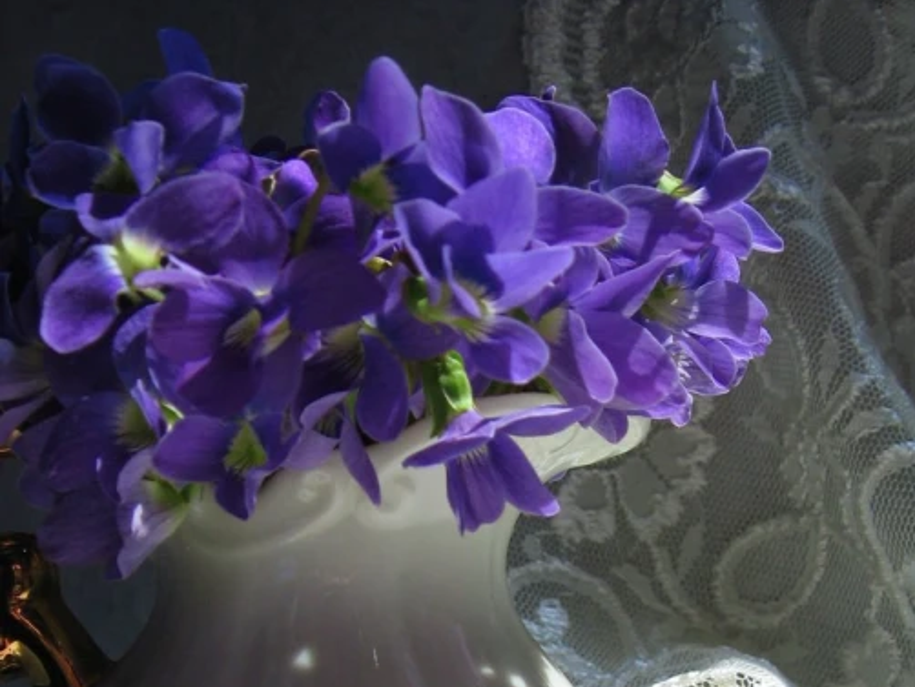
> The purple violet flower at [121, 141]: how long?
2.5 cm
